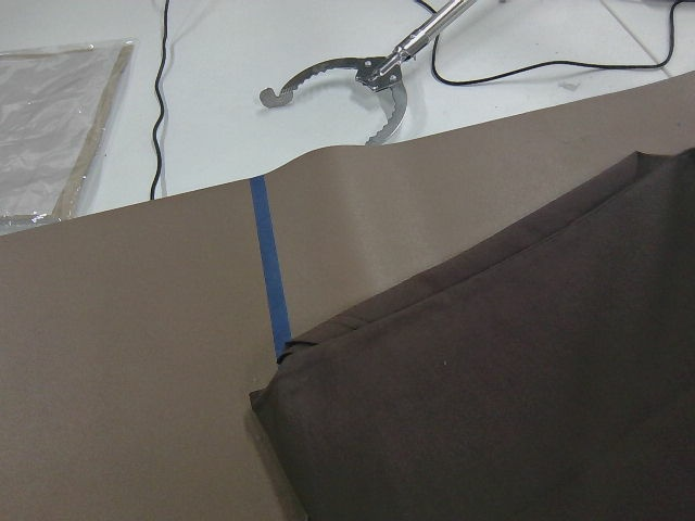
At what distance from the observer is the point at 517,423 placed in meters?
0.243

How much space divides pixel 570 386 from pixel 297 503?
144mm

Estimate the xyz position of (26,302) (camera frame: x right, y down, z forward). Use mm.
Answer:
(-199, 24, 311)

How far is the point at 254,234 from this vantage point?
0.320 metres

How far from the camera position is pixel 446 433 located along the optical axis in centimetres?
24.4

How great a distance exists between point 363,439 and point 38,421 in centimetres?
17.5

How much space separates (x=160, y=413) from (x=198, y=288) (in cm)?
7.5

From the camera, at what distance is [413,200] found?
12.66 inches

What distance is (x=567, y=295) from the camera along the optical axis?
0.906 ft

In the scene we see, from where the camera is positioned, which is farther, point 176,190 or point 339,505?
point 176,190

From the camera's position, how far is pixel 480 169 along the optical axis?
33.0 centimetres

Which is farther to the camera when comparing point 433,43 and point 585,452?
point 433,43

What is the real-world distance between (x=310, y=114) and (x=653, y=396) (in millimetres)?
407

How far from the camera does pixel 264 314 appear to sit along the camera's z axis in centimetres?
29.0

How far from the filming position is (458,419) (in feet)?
0.809

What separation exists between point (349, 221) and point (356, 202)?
0.016 meters

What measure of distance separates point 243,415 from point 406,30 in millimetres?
495

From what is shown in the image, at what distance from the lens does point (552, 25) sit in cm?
56.9

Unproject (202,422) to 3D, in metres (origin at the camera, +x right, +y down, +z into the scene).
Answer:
(-0.075, 0.082, 0.260)

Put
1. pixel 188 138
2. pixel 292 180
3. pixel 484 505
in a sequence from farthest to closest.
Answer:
pixel 188 138 → pixel 292 180 → pixel 484 505

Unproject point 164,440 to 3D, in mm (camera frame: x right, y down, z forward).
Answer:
(-93, 90, 257)

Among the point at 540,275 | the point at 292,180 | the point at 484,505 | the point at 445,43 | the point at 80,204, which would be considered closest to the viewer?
the point at 484,505
